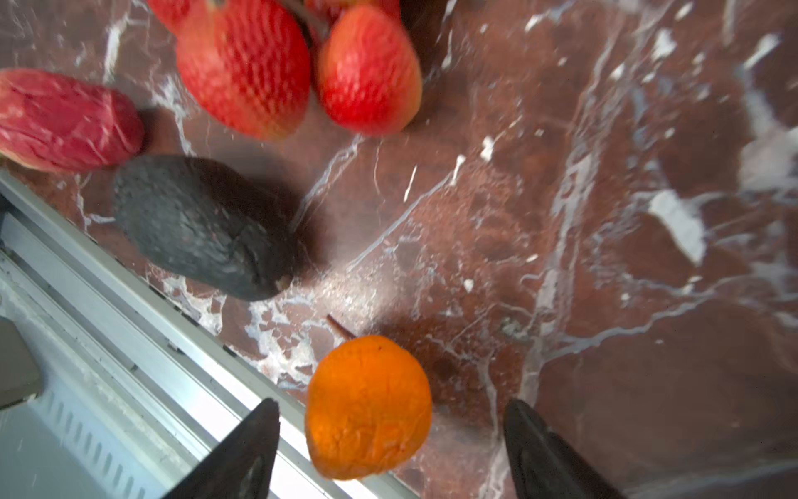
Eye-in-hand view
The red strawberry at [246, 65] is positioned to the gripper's left.
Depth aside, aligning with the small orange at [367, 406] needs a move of 0.6 cm to the left and 0.2 cm up.
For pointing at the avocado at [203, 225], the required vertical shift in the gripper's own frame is up.
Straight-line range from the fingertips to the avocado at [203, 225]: 9.4 cm.
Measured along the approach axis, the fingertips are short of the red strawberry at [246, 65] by 2.4 cm.
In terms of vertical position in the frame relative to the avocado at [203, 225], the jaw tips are further down.
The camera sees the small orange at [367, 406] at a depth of 9.4 cm.
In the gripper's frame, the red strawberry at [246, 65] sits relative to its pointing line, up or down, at 9.5 cm up.
